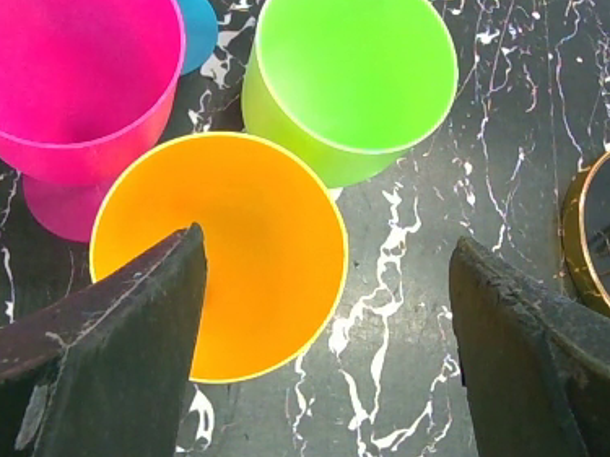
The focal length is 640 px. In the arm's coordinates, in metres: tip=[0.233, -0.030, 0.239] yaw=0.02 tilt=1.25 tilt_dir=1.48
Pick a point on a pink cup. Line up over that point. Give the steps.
Pink cup: at (56, 33)
Where the gripper would land: (241, 315)
Gap right in the image ≈ -0.085 m
Gap up in the image ≈ 0.113 m
Image right, in the arm's axes = (cos(yaw), sin(yaw)) = (cos(0.02), sin(0.02)) = (1.000, 0.020)
Image up, in the arm's axes = (-sin(yaw), cos(yaw)) = (-0.020, 1.000)
Move = gap right * image right + gap up * image up = -0.085 * (1.000, 0.020) + 0.113 * (-0.020, 1.000) = (-0.087, 0.111) m
Target = tip + move = (0.233, -0.030) + (-0.087, 0.111) = (0.146, 0.081) m
Length of the move = sqrt((-0.087)^2 + 0.111^2) = 0.141 m
Lined up before the move (within 0.02 m)? 0.141 >= 0.02, so no
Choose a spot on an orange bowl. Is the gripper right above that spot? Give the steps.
Orange bowl: at (269, 220)
Where the gripper would land: (241, 315)
Gap right in the image ≈ 0.007 m
Gap up in the image ≈ 0.036 m
Image right, in the arm's axes = (cos(yaw), sin(yaw)) = (cos(0.02), sin(0.02)) = (1.000, 0.020)
Image up, in the arm's axes = (-sin(yaw), cos(yaw)) = (-0.020, 1.000)
Move = gap right * image right + gap up * image up = 0.007 * (1.000, 0.020) + 0.036 * (-0.020, 1.000) = (0.006, 0.036) m
Target = tip + move = (0.233, -0.030) + (0.006, 0.036) = (0.239, 0.006) m
Length of the move = sqrt(0.006^2 + 0.036^2) = 0.036 m
Lined up (within 0.02 m)? 0.036 >= 0.02, so no
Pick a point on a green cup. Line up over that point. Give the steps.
Green cup: at (352, 75)
Where the gripper would land: (241, 315)
Gap right in the image ≈ 0.046 m
Gap up in the image ≈ 0.114 m
Image right, in the arm's axes = (cos(yaw), sin(yaw)) = (cos(0.02), sin(0.02)) = (1.000, 0.020)
Image up, in the arm's axes = (-sin(yaw), cos(yaw)) = (-0.020, 1.000)
Move = gap right * image right + gap up * image up = 0.046 * (1.000, 0.020) + 0.114 * (-0.020, 1.000) = (0.044, 0.115) m
Target = tip + move = (0.233, -0.030) + (0.044, 0.115) = (0.277, 0.085) m
Length of the move = sqrt(0.044^2 + 0.115^2) = 0.123 m
Lined up before the move (within 0.02 m)? 0.123 >= 0.02, so no
